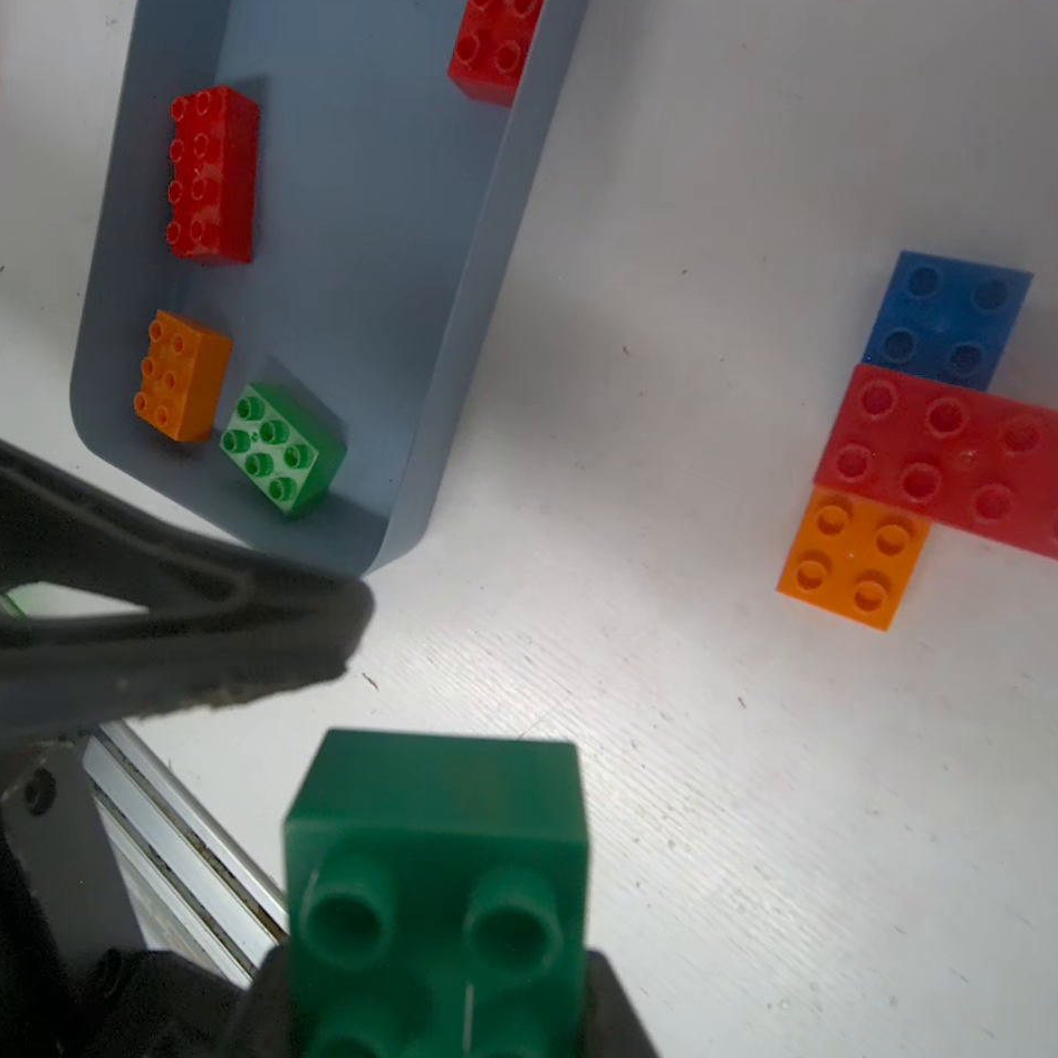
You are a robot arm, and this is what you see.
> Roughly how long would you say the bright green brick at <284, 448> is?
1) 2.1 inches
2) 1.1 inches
1)
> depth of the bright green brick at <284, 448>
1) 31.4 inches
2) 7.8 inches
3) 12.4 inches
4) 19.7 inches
3)
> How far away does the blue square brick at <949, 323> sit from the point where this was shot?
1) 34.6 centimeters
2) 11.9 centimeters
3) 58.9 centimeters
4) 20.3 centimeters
4)
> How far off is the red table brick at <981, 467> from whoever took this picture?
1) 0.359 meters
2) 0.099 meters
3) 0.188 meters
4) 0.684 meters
3)
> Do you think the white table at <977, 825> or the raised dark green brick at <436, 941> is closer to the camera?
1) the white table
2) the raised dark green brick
2)
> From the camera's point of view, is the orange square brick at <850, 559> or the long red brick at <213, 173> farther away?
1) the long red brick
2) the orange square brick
1)
